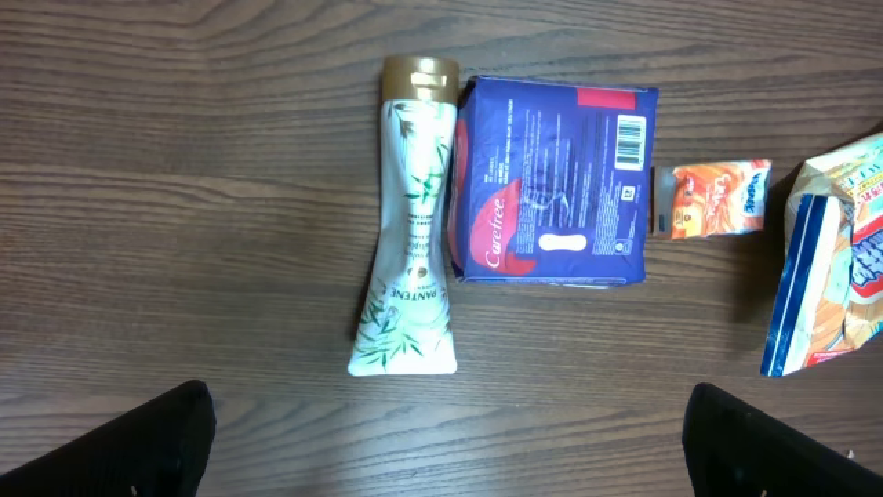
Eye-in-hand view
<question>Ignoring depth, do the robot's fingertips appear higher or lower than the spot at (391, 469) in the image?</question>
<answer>Higher.</answer>
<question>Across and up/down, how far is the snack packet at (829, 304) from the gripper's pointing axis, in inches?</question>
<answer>Right: 10.1 inches, down: 3.5 inches.</answer>
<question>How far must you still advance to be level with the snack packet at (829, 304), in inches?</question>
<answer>7.0 inches.</answer>
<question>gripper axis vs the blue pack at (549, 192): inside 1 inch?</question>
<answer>No.</answer>
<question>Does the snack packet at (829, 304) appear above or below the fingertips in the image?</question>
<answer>Above.</answer>
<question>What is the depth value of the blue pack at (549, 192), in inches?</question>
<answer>10.6 inches.</answer>
